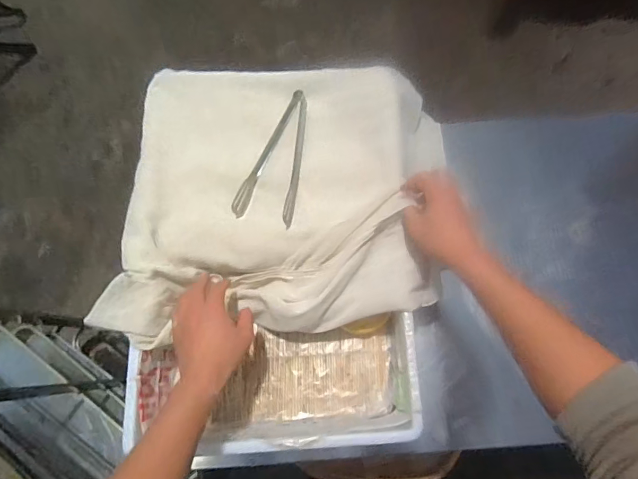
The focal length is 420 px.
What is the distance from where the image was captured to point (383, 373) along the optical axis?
70.0cm

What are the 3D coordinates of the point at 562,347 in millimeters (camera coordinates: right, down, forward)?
(258, 114, 419)

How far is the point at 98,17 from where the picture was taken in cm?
193.2

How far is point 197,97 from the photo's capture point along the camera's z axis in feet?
2.341

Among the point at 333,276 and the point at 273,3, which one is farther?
the point at 273,3

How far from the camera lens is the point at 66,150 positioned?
1.797 metres

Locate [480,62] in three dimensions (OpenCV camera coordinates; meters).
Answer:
(0.773, -0.844, 1.930)

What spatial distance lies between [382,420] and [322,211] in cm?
35.9

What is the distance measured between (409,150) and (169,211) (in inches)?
17.63

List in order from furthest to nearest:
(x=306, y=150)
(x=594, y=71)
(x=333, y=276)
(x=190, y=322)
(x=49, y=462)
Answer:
1. (x=594, y=71)
2. (x=49, y=462)
3. (x=306, y=150)
4. (x=333, y=276)
5. (x=190, y=322)

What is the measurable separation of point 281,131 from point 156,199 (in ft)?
0.756

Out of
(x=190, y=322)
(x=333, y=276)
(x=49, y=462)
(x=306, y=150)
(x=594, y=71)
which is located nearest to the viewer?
(x=190, y=322)

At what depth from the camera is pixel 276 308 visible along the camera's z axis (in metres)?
0.679

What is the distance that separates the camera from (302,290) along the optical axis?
0.670 m

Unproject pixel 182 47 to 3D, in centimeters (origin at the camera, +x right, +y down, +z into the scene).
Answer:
(-58.0, -83.2, 188.4)

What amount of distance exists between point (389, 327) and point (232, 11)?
1.720m

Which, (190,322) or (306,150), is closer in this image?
(190,322)

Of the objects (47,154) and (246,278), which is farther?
(47,154)

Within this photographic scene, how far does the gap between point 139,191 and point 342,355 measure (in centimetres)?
43.0

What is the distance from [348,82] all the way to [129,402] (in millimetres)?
592

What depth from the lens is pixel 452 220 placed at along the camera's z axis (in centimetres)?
53.9

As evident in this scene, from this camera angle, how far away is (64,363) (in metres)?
1.089

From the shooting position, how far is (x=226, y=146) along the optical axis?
719mm
